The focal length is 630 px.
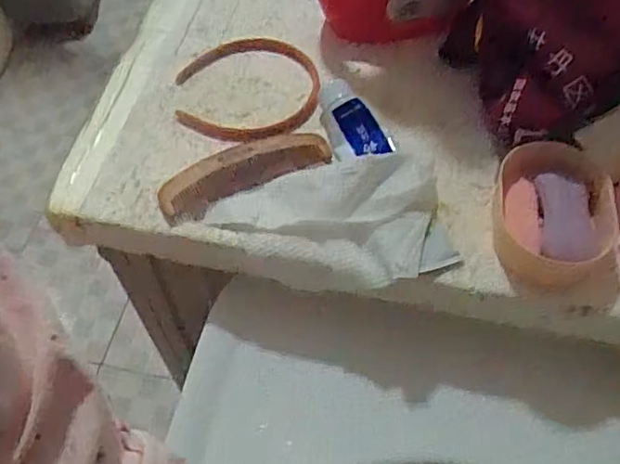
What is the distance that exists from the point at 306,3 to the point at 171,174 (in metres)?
0.265

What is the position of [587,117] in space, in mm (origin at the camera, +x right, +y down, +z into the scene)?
(220, -91, 499)

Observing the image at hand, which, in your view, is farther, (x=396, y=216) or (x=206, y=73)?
(x=206, y=73)

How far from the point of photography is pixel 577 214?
505 mm

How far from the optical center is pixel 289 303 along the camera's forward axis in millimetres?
543

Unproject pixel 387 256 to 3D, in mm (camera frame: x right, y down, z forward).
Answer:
(60, 19, 490)

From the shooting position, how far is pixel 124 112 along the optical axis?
60.2cm

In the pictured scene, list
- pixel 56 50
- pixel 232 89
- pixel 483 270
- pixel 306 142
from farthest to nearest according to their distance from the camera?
pixel 56 50, pixel 232 89, pixel 306 142, pixel 483 270

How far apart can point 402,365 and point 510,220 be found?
0.152 meters

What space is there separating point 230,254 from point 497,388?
247 millimetres

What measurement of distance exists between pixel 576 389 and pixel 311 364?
8.59 inches

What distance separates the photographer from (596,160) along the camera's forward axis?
50.8cm

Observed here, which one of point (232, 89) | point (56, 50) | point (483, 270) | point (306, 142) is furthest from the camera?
point (56, 50)

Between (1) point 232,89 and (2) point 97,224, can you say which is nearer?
(2) point 97,224

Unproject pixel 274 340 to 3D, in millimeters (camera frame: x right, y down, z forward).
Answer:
(-31, 95, 553)

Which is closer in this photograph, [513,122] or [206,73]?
[513,122]

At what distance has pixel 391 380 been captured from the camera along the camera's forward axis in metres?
0.540

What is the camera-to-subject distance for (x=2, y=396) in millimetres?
254

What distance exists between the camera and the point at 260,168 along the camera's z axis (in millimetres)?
550

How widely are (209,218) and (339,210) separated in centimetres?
11.0

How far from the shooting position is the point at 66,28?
2.180 metres

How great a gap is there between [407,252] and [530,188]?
4.76 inches

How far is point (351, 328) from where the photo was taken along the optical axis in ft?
1.773
